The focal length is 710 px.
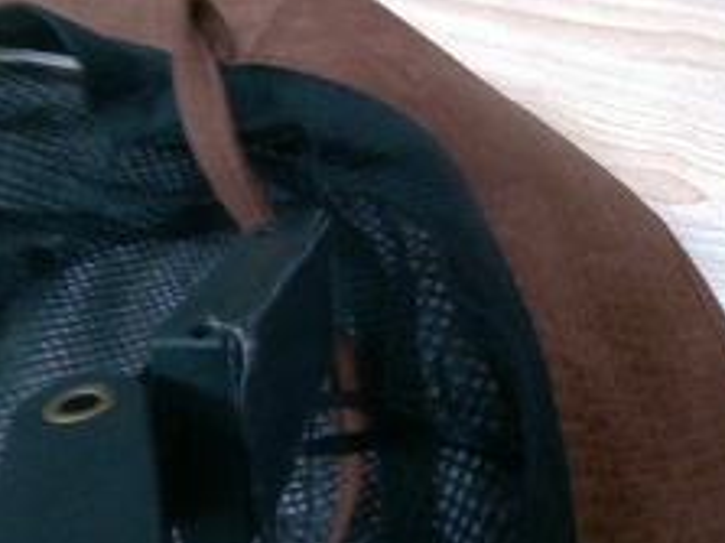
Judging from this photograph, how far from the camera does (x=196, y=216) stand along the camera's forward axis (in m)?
0.199

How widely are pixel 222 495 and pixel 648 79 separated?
0.657 ft

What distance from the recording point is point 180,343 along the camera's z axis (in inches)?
2.92

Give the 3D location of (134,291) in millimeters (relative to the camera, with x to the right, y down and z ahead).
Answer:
(-59, 5, 200)

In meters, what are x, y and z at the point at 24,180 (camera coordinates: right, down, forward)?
(-0.085, -0.024, 0.194)

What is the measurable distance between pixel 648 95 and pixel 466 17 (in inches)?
2.78

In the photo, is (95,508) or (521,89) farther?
(521,89)

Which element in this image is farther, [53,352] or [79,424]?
[53,352]

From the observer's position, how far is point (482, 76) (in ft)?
0.764

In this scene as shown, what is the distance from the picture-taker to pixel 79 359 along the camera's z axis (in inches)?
7.75

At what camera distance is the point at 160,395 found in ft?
0.248

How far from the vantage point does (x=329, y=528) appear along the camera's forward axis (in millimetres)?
157

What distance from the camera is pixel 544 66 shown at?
0.231m

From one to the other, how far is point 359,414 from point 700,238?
11.3cm

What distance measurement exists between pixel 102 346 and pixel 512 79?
14.7 centimetres

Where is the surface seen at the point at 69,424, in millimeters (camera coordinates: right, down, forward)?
(-26, 14, 70)

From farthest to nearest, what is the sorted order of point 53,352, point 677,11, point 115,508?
point 677,11, point 53,352, point 115,508

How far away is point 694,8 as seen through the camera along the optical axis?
0.760 ft

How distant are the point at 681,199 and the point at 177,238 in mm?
146

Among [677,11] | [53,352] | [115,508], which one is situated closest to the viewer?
[115,508]

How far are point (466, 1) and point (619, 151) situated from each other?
0.083m

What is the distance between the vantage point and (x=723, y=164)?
0.668 ft
